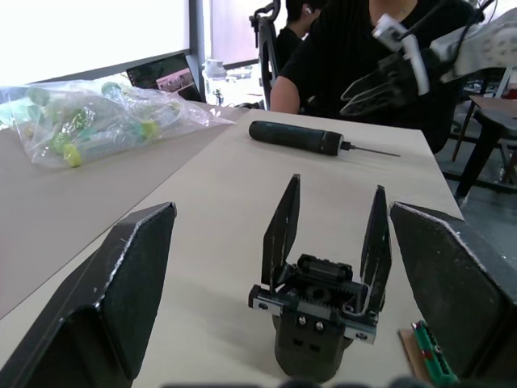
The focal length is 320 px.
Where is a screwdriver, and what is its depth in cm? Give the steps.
Position in the image: (315, 141)
Endpoints: (249, 127), (397, 156)
Size in the image = sqrt((397 - 249)^2 + (156 - 127)^2) = 151 px
Real size: about 26.6 cm
Depth = focal length * real size / size in the image = 320 * 26.6 / 151 = 56.4 cm
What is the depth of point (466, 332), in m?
0.07
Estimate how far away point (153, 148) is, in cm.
54.2
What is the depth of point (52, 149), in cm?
46.5
